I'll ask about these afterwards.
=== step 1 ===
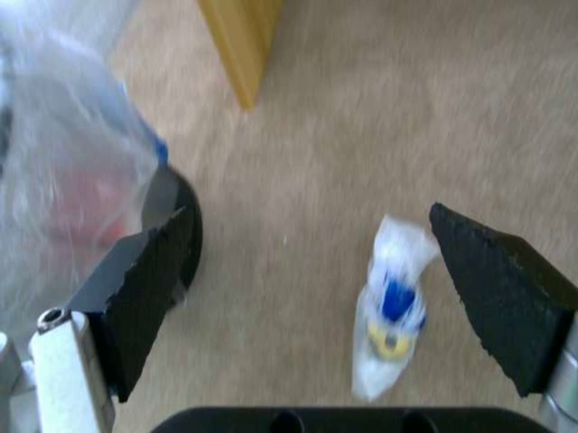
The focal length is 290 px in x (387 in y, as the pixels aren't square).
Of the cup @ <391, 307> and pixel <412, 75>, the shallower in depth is the cup @ <391, 307>.
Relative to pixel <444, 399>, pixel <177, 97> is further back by 16in.
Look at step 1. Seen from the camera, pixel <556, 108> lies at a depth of 17in.
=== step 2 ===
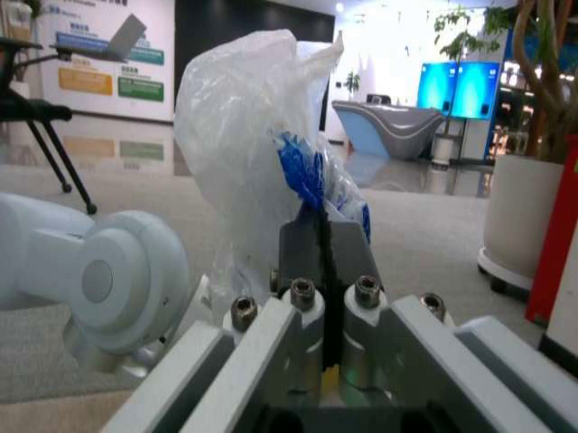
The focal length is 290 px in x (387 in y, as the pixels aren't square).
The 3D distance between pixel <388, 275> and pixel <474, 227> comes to 58in.
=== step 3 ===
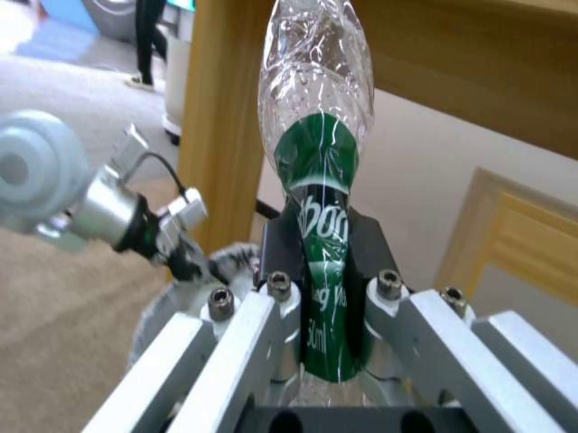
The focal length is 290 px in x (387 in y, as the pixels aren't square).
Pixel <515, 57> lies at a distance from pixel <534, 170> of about 15in.
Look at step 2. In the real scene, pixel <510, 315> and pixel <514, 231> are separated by 12in, point to point.
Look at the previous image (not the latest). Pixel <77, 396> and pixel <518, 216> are 66in apart.
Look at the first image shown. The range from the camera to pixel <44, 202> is 9in.
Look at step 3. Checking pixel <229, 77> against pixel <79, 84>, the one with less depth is pixel <229, 77>.
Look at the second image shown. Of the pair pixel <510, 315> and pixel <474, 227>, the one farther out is pixel <474, 227>.
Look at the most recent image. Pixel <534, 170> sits 36in from the camera.
